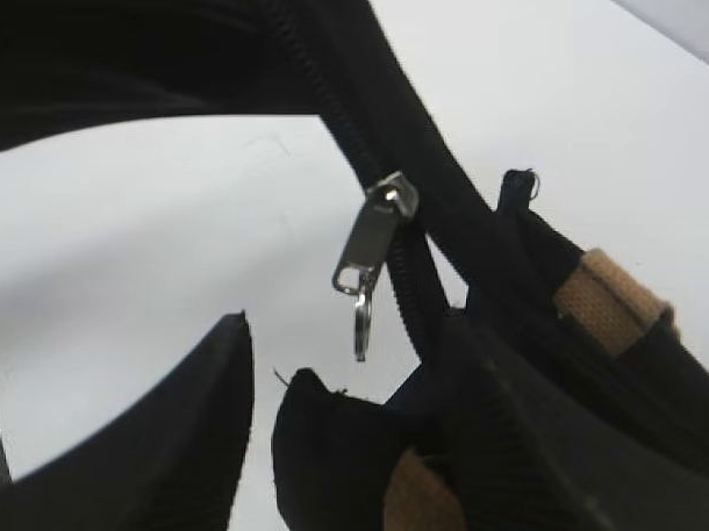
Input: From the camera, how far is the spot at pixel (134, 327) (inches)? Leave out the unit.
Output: 14.8
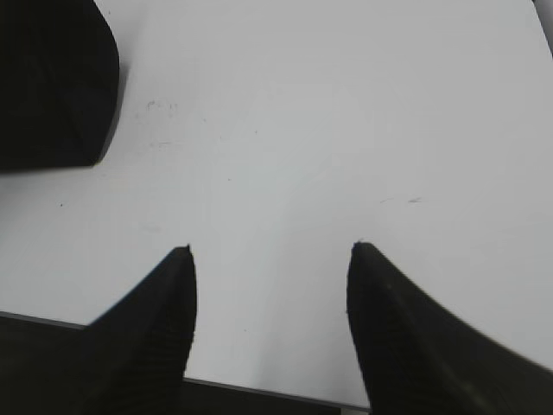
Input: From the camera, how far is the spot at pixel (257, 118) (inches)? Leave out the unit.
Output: 17.8
